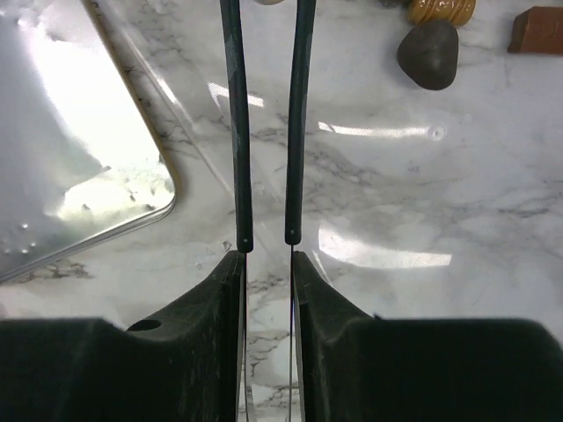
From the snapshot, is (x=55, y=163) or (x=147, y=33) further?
(x=55, y=163)

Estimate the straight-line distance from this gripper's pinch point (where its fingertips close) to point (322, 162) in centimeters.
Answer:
8.7

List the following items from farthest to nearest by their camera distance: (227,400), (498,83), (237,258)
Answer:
(498,83) > (237,258) > (227,400)

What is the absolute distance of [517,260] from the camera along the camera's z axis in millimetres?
226

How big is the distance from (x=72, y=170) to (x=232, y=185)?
10.5 cm

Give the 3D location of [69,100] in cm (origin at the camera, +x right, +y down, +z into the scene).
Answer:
(-13.0, -6.9, 20.7)

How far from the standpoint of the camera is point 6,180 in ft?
0.74

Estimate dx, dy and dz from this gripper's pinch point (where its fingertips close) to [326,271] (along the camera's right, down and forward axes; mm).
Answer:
(35, 20, 87)

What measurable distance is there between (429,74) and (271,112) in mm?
88

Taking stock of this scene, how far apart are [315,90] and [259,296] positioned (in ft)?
0.47

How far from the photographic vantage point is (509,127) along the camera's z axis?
7.92 inches

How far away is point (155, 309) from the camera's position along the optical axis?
253mm

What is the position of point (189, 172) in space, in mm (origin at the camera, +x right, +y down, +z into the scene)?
(-60, -26, 220)

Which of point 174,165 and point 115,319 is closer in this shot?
point 174,165

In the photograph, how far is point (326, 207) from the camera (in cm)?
22.2

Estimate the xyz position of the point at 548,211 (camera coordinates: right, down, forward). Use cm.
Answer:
(16.7, -0.1, 21.5)

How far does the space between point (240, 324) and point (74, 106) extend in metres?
0.19

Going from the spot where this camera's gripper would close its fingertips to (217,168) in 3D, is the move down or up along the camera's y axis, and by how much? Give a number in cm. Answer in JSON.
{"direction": "up", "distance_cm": 4.8}

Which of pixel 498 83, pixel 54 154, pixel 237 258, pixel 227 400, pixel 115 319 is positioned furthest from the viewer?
pixel 115 319

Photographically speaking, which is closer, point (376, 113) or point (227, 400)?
point (227, 400)

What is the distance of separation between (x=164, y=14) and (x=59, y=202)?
13.9 centimetres

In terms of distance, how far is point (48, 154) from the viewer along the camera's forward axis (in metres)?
0.22

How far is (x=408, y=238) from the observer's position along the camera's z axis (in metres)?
0.23

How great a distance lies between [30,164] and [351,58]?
21.2cm

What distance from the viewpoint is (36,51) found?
0.655 ft

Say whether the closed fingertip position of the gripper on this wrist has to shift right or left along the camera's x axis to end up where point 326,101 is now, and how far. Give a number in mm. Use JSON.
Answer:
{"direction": "right", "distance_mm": 31}

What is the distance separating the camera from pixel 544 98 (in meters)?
0.20
